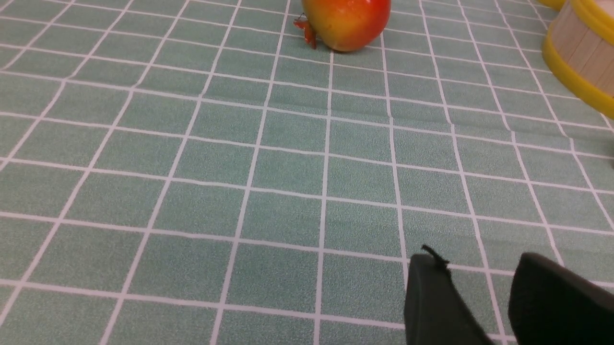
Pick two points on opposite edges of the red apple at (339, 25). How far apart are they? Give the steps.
Physical size ~ 8.2 cm
Edges: (296, 25), (385, 25)
Size in pixels = 385 - 296 = 89 px
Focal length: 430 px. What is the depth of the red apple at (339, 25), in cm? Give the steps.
Depth = focal length * physical size / size in pixels = 430 * 8.2 / 89 = 39.6 cm
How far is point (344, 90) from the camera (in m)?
0.361
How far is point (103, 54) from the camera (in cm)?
35.0
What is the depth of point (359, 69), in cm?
38.6
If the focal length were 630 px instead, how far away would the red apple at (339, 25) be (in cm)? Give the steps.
Depth = focal length * physical size / size in pixels = 630 * 8.2 / 89 = 58.0 cm
